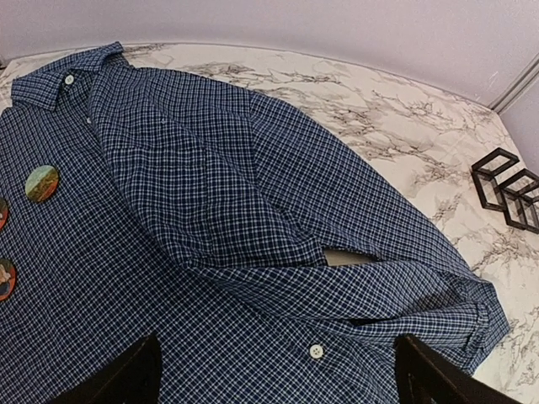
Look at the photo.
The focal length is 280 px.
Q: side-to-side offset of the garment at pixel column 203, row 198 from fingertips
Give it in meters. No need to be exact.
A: 0.06 to the left
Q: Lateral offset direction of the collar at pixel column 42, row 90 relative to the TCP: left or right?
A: left
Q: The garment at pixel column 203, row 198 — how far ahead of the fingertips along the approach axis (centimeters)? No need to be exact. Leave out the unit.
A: 16
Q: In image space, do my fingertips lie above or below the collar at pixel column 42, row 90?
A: below
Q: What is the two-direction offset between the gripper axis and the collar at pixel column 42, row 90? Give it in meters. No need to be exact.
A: 0.30 to the left / 0.12 up
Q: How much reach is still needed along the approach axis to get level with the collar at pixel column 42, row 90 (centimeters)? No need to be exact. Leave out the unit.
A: 23
